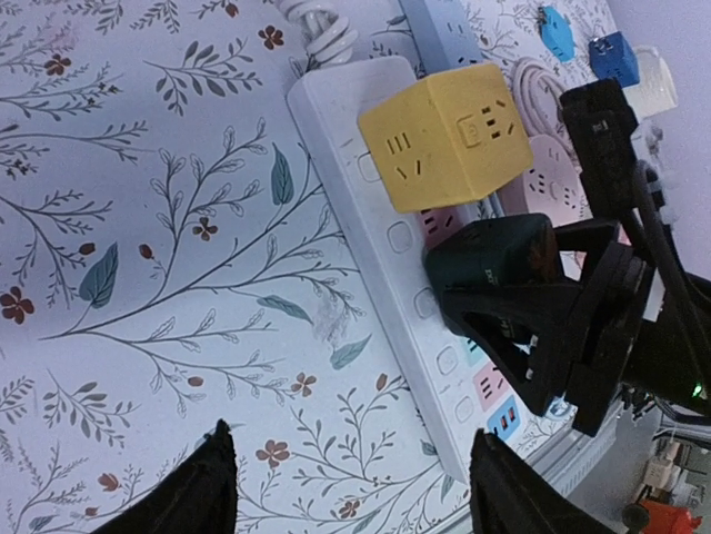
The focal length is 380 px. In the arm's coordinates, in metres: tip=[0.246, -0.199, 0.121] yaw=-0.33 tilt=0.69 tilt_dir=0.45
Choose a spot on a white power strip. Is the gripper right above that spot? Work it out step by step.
White power strip: pixel (452, 378)
Going straight down, the gripper lands at: (244, 362)
Gap right in the picture ≈ 0.122 m
Gap up in the picture ≈ -0.020 m
Picture right, in the arm's axes = (cos(yaw), sin(yaw)) = (cos(-0.33), sin(-0.33)) = (0.946, -0.324)
Picture up, in the arm's axes = (-sin(yaw), cos(yaw)) = (0.324, 0.946)
Move = gap right · picture right + gap up · picture up = 0.122 · (0.946, -0.324) + (-0.020) · (0.324, 0.946) = (0.109, -0.058) m
Goal = tip + move = (0.246, -0.199) + (0.109, -0.058) = (0.355, -0.257) m
Distance to move = √(0.109² + (-0.058)²) = 0.123 m
Lined up (within 0.02 m)? 0.123 ≥ 0.02, so no
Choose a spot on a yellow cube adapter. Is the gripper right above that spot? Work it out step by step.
Yellow cube adapter: pixel (448, 141)
Going straight down, the gripper lands at: (244, 362)
Gap right in the picture ≈ 0.065 m
Gap up in the picture ≈ 0.105 m
Picture right, in the arm's axes = (cos(yaw), sin(yaw)) = (cos(-0.33), sin(-0.33)) = (0.946, -0.324)
Picture up, in the arm's axes = (-sin(yaw), cos(yaw)) = (0.324, 0.946)
Move = gap right · picture right + gap up · picture up = 0.065 · (0.946, -0.324) + 0.105 · (0.324, 0.946) = (0.096, 0.078) m
Goal = tip + move = (0.246, -0.199) + (0.096, 0.078) = (0.342, -0.121) m
Distance to move = √(0.096² + 0.078²) = 0.124 m
Lined up (within 0.02 m)? 0.124 ≥ 0.02, so no
